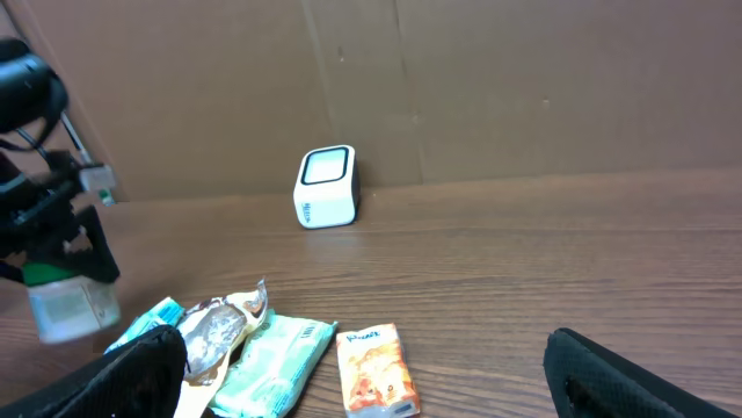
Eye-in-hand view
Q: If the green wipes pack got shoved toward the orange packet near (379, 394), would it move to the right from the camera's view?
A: Yes
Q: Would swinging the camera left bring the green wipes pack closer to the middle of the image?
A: Yes
